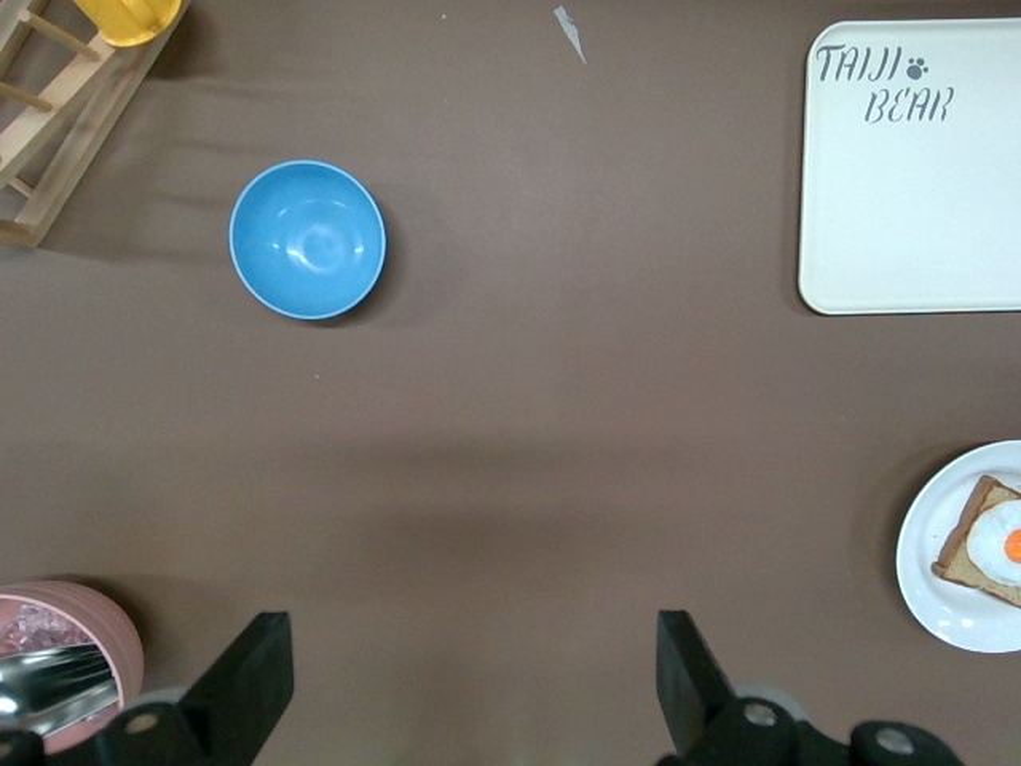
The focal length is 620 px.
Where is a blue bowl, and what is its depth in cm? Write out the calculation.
Pixel: (308, 238)
Edges: (228, 240), (388, 240)
Span in pixels = 388 - 228 = 160 px
Actual span ≈ 13.7 cm
Depth = focal length · actual span / span in pixels = 620 · 13.7 / 160 = 53.1 cm
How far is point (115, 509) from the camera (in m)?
0.614
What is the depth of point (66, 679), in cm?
58.0
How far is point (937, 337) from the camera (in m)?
0.609
